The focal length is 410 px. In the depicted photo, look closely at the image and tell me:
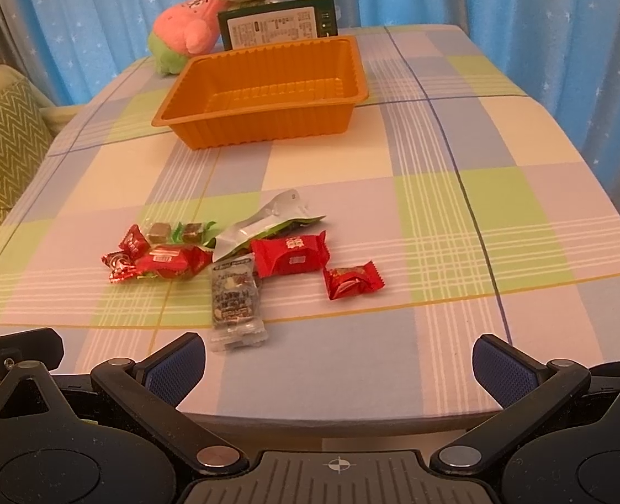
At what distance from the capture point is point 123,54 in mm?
1190

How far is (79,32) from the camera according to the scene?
1150mm

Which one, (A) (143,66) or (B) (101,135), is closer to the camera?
(B) (101,135)

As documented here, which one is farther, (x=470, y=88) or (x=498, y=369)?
(x=470, y=88)

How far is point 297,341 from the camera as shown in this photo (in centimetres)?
31.7

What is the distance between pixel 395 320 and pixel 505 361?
0.214 metres

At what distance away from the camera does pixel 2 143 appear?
1056 millimetres

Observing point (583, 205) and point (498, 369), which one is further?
point (583, 205)

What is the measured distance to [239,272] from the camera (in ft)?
1.139

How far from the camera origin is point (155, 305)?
362mm

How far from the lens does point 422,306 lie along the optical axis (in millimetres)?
323

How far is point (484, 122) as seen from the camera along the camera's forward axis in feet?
1.629

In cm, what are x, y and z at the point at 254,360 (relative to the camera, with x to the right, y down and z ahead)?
(-4.3, 8.4, 31.1)

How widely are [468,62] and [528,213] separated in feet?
1.328

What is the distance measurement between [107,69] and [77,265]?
1176mm

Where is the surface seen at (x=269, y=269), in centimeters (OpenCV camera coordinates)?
(-3.3, 1.5, 34.2)

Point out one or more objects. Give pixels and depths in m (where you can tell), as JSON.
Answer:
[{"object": "small red packet", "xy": [352, 280], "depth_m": 0.331}, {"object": "clear bar packet", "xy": [233, 301]}]

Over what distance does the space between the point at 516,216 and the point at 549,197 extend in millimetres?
55
